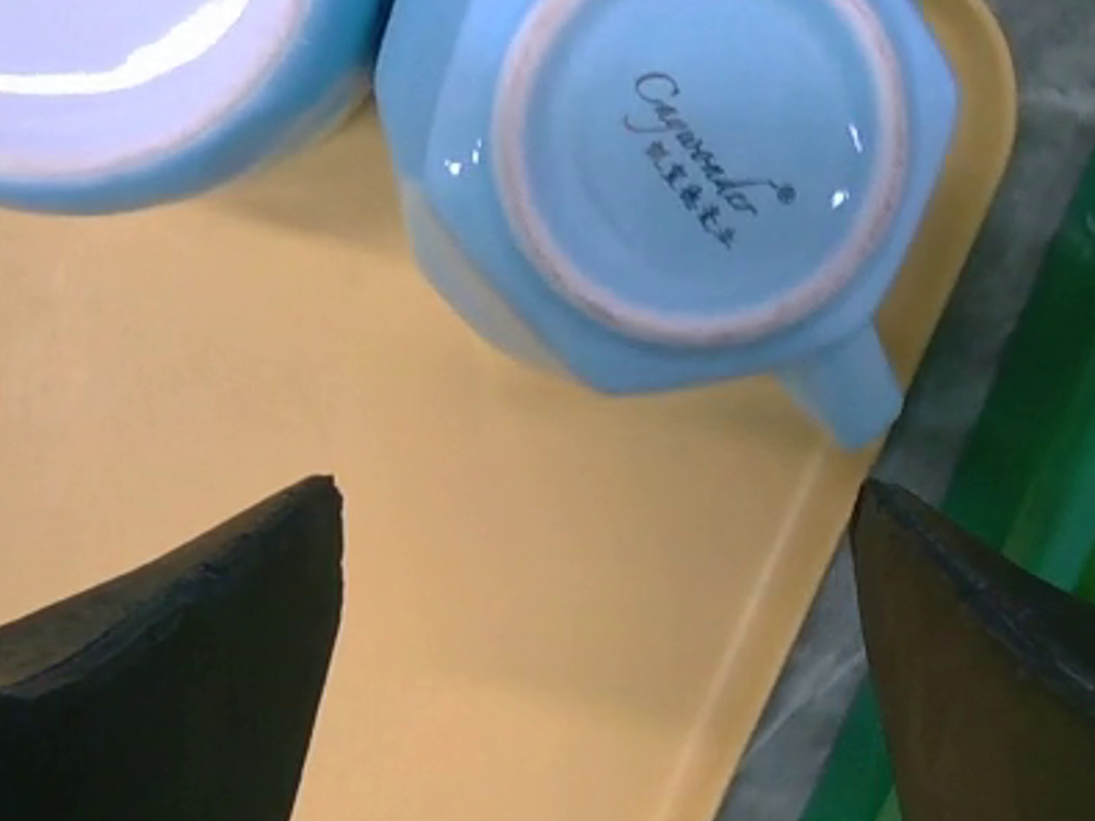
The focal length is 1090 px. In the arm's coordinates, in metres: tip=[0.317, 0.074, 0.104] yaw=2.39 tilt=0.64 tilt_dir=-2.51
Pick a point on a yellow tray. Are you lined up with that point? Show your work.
Yellow tray: pixel (1, 404)
Where the gripper would land if lowered vertically: (556, 351)
Gap right in the picture: about -0.115 m
Gap up in the picture: about -0.007 m
Picture right, in the arm's axes = (cos(yaw), sin(yaw)) = (cos(2.39), sin(2.39)) = (-0.731, 0.683)
Picture up, in the arm's axes = (-sin(yaw), cos(yaw)) = (-0.683, -0.731)
Move = gap right * picture right + gap up * picture up = -0.115 * (-0.731, 0.683) + (-0.007) * (-0.683, -0.731) = (0.089, -0.073) m
Target = tip + move = (0.317, 0.074) + (0.089, -0.073) = (0.406, 0.001) m
Distance to move = sqrt(0.089^2 + (-0.073)^2) = 0.115 m
Lined up (within 0.02 m)? 0.115 >= 0.02, so no
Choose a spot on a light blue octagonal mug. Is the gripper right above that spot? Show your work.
Light blue octagonal mug: pixel (665, 87)
Where the gripper would land if lowered vertically: (556, 351)
Gap right in the picture: about 0.006 m
Gap up in the picture: about 0.055 m
Picture right, in the arm's axes = (cos(yaw), sin(yaw)) = (cos(2.39), sin(2.39)) = (-0.731, 0.683)
Picture up, in the arm's axes = (-sin(yaw), cos(yaw)) = (-0.683, -0.731)
Move = gap right * picture right + gap up * picture up = 0.006 * (-0.731, 0.683) + 0.055 * (-0.683, -0.731) = (-0.042, -0.036) m
Target = tip + move = (0.317, 0.074) + (-0.042, -0.036) = (0.275, 0.038) m
Distance to move = sqrt((-0.042)^2 + (-0.036)^2) = 0.055 m
Lined up (within 0.02 m)? 0.055 >= 0.02, so no
